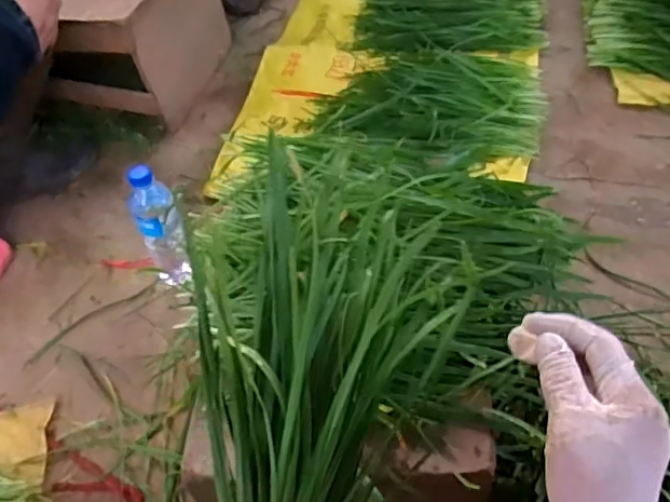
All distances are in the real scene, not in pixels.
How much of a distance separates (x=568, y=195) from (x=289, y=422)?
0.819 meters

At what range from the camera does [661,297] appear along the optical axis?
2.804ft

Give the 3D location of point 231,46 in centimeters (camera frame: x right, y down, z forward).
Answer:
(-23.7, -47.2, 143.5)

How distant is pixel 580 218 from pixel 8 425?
91.6 centimetres

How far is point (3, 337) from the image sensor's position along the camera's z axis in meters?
0.952

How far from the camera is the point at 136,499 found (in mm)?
752

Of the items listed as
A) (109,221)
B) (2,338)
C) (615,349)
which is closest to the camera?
(615,349)

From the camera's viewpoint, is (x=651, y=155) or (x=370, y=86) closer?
(x=651, y=155)

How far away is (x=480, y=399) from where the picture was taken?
562 millimetres

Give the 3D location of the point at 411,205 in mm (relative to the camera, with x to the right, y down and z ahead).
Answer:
(80, -47, 621)

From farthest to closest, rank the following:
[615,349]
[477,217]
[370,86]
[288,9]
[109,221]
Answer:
1. [288,9]
2. [370,86]
3. [109,221]
4. [477,217]
5. [615,349]

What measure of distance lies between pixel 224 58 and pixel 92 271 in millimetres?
632

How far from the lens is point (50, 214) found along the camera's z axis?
3.680 feet

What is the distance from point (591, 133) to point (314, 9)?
74.8cm

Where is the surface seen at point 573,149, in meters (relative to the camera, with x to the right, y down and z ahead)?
(0.442, -0.188, 1.093)

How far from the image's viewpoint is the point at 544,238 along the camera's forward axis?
619mm

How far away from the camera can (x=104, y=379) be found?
2.886ft

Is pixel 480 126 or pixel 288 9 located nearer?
pixel 480 126

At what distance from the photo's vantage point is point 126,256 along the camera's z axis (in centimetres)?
103.4

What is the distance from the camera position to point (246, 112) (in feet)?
4.115

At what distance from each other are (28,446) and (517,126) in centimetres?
92.2

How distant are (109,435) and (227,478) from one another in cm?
53.1

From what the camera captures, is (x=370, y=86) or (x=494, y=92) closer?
(x=494, y=92)
